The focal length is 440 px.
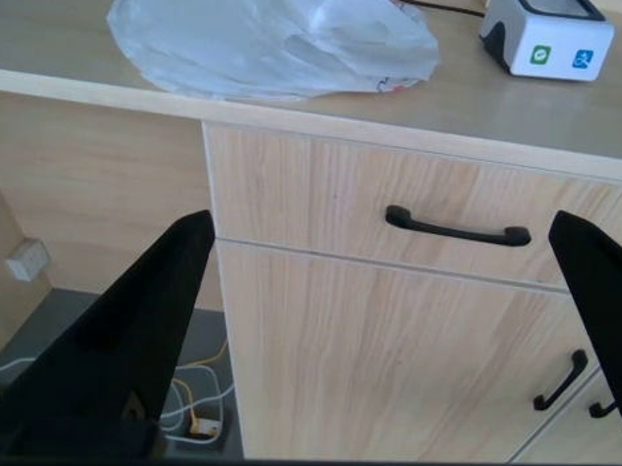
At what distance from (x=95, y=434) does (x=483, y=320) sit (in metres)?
0.386

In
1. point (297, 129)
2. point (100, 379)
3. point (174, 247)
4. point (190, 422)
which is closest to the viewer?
point (100, 379)

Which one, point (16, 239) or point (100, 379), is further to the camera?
point (16, 239)

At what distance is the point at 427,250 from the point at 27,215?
127.1 cm

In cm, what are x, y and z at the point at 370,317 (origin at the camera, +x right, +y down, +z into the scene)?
(6.0, 8.4, 42.5)

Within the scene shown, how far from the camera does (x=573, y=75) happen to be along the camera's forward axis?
14.56 inches

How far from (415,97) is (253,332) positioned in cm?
29.7

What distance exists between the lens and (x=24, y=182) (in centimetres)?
120.2

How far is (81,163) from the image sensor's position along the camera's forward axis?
3.721 ft

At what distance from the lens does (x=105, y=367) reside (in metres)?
0.079

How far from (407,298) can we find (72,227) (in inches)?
45.94

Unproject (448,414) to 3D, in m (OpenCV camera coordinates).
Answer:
(0.180, 0.237, 0.552)

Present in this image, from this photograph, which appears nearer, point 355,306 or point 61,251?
point 355,306

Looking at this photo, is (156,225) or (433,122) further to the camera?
(156,225)

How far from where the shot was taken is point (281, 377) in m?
0.551

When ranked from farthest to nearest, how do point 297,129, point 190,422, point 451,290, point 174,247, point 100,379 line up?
point 190,422 → point 451,290 → point 297,129 → point 174,247 → point 100,379

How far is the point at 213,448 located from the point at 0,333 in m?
0.691

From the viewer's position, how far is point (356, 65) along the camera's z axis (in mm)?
325

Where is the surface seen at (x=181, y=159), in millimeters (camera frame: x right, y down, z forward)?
(-297, -169, 1071)

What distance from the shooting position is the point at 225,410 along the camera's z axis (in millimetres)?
1220

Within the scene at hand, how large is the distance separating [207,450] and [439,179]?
110.0 centimetres

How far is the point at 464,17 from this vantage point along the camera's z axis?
0.475 metres

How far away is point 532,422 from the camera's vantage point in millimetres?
532
